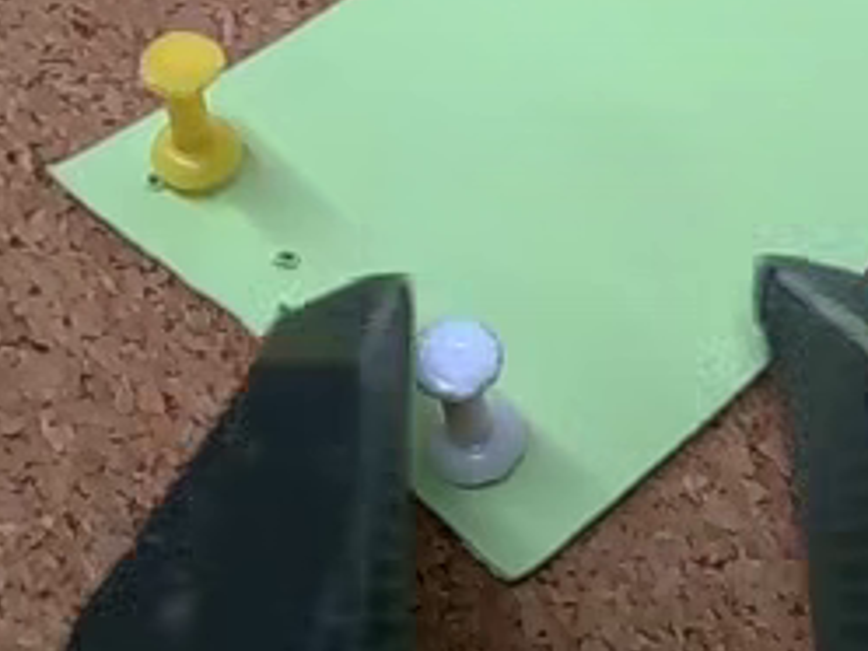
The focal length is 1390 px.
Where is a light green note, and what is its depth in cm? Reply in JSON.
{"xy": [694, 54], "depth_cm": 13.3}
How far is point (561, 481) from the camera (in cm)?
10.4
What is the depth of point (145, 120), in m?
0.12
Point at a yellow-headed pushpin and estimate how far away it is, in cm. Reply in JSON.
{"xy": [197, 148], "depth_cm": 11.5}
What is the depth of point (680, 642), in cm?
9.8
